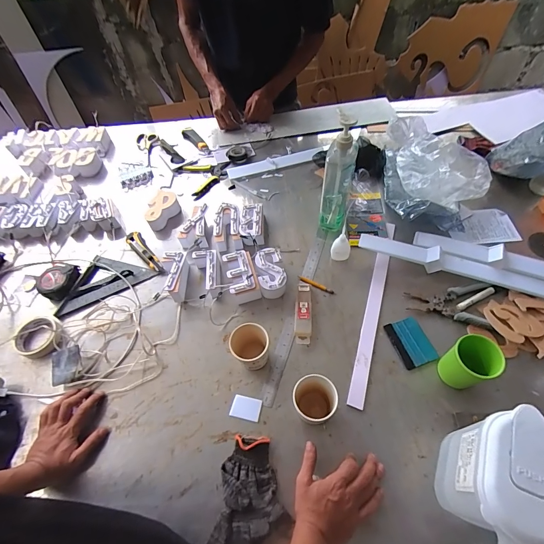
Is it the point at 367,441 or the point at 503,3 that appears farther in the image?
the point at 503,3

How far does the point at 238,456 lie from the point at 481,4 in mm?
2188

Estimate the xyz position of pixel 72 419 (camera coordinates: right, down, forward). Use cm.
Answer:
(-37.3, 27.7, 59.6)

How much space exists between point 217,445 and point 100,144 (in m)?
1.035

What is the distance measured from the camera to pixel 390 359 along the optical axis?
650mm

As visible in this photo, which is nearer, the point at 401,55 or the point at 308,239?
the point at 308,239

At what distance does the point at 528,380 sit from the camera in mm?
601

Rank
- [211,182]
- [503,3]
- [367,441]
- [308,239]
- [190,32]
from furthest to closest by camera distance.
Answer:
[503,3]
[190,32]
[211,182]
[308,239]
[367,441]

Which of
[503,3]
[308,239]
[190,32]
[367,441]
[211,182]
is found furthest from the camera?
[503,3]

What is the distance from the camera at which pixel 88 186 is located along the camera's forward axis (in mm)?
1075

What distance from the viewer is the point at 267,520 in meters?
0.506

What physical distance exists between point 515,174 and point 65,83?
89.65 inches

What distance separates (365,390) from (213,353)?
0.315 metres

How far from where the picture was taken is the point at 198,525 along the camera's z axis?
20.34 inches

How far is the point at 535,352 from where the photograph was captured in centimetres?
63.2

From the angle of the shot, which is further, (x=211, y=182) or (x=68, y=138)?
(x=68, y=138)

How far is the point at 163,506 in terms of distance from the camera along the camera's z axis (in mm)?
536

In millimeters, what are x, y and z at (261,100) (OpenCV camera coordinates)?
(-36, -590, 1094)

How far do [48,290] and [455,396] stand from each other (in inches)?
36.41

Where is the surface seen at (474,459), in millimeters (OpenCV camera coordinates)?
(272, 252, 428)

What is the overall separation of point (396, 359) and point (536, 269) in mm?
389

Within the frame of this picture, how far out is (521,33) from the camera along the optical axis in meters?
1.674

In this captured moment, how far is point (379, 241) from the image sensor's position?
76.9 cm
